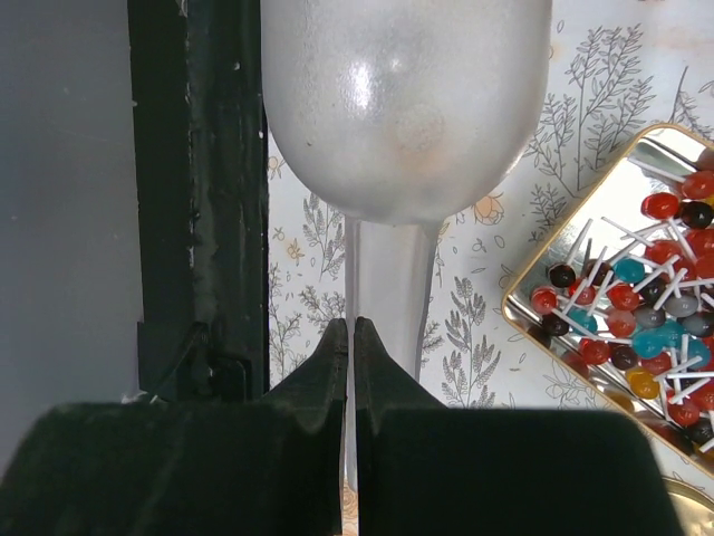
The distance from the camera to the spot at pixel 492,137 is 8.7cm.
The distance from the camera to the spot at pixel 542,46 is 8.9cm.
The distance from the camera to the spot at pixel 125,60 is 34.2cm.
